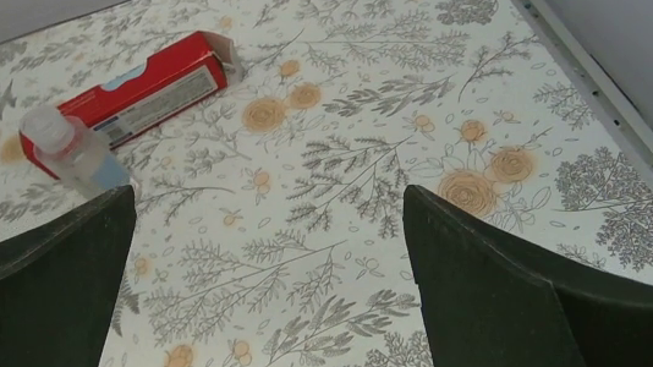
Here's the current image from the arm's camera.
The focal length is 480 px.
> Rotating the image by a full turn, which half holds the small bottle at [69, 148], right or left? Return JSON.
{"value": "left"}
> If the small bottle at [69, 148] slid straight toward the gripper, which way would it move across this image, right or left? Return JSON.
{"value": "right"}
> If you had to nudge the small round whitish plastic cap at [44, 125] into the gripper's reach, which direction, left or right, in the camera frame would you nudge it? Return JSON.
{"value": "right"}
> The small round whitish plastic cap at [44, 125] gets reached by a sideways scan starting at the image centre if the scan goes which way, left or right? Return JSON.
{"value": "left"}
